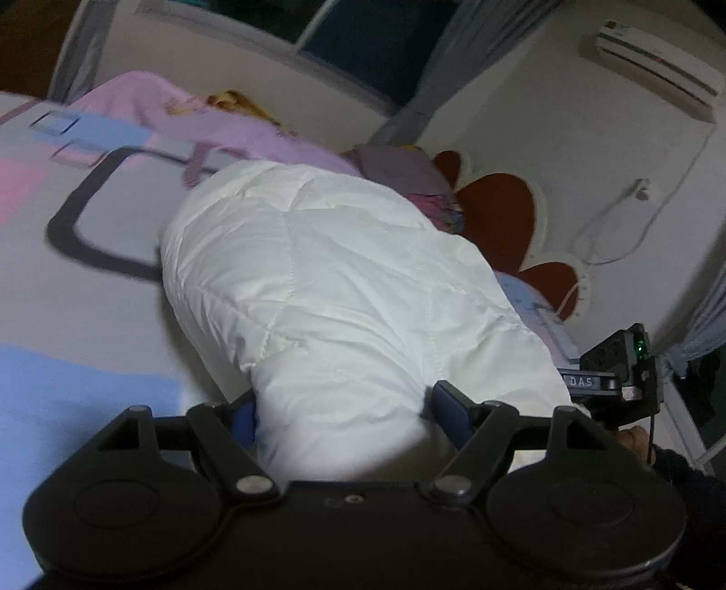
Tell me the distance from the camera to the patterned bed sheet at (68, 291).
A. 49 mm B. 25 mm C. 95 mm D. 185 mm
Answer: D. 185 mm
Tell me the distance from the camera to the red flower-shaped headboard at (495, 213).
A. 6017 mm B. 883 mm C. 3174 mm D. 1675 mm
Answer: D. 1675 mm
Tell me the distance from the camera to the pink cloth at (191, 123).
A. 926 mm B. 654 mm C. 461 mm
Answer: B. 654 mm
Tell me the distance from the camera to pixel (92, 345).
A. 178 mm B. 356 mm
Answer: A. 178 mm
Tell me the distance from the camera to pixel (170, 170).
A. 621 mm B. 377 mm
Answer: B. 377 mm
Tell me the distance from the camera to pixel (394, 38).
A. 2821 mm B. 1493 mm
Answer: B. 1493 mm
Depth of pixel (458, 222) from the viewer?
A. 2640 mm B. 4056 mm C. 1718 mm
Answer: C. 1718 mm
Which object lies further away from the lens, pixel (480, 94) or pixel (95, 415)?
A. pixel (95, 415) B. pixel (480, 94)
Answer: B. pixel (480, 94)
